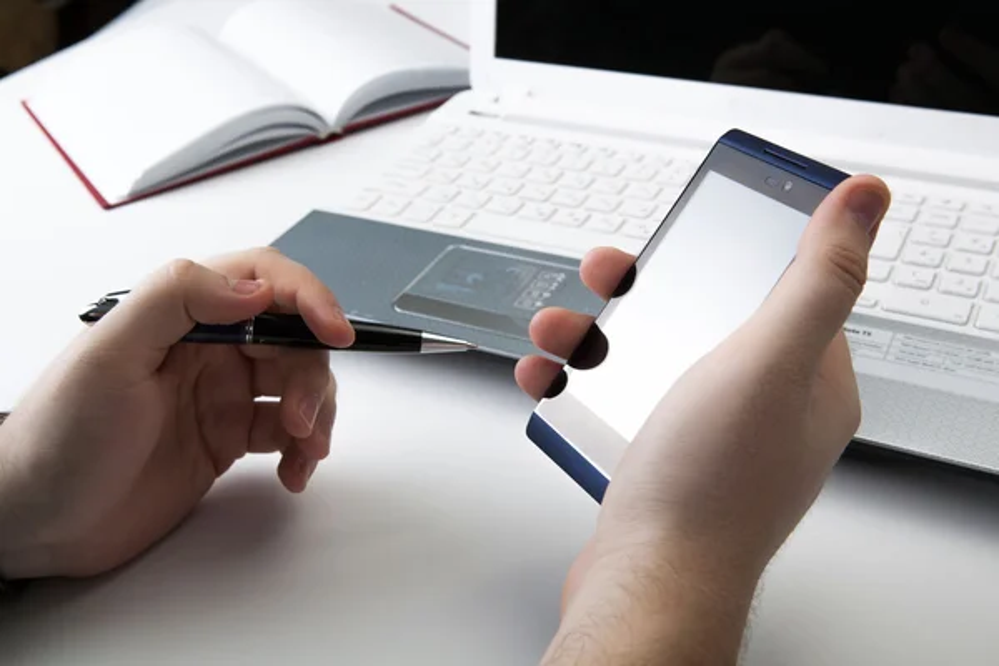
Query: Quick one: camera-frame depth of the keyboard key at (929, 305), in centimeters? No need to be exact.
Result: 53 cm.
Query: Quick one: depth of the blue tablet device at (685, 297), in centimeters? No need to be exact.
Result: 47 cm.
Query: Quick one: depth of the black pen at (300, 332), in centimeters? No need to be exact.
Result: 50 cm.
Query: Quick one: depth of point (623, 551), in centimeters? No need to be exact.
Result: 42 cm.
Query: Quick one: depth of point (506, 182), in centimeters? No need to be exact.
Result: 63 cm.
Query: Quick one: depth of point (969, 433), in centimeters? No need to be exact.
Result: 48 cm.
